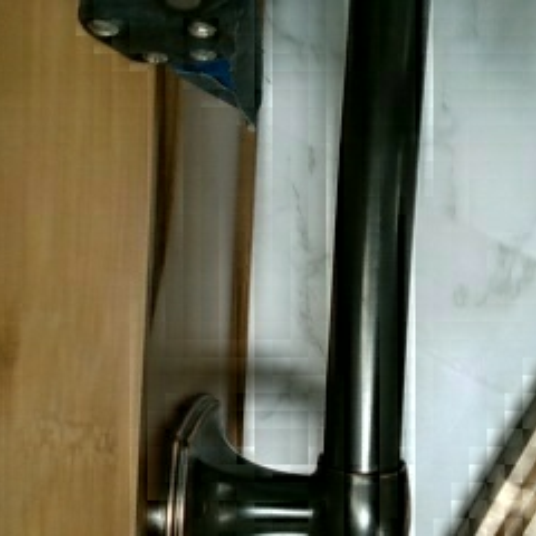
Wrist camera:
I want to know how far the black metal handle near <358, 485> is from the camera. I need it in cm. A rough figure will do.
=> 18 centimetres, roughly.
